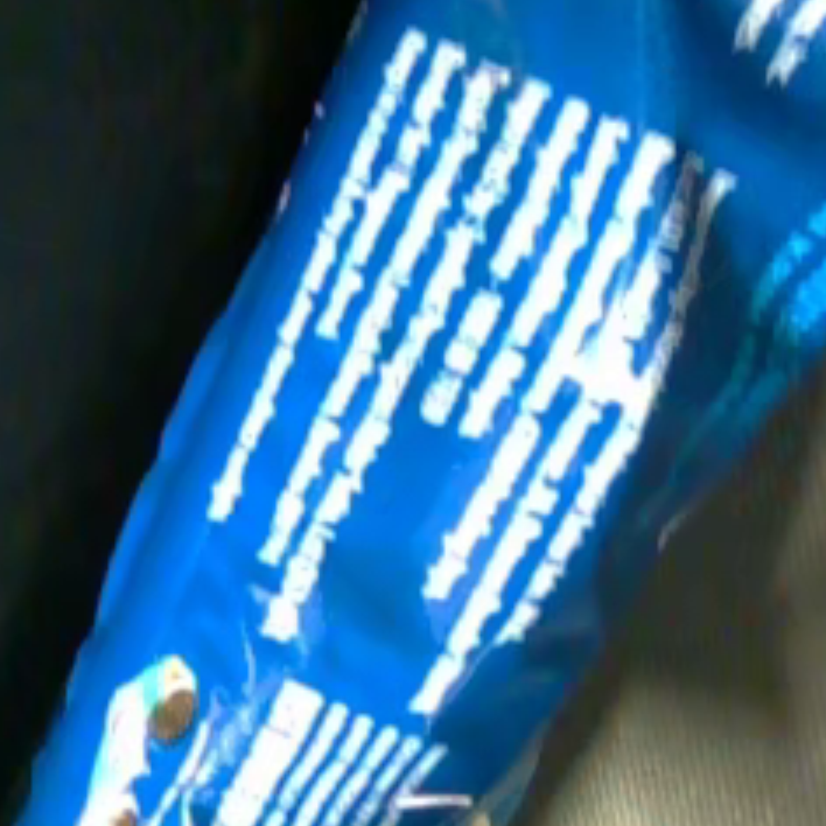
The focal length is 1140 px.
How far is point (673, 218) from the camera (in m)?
0.078
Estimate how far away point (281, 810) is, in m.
0.095
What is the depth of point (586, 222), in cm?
7.9
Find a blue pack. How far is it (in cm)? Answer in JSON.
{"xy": [628, 141], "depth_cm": 7.6}
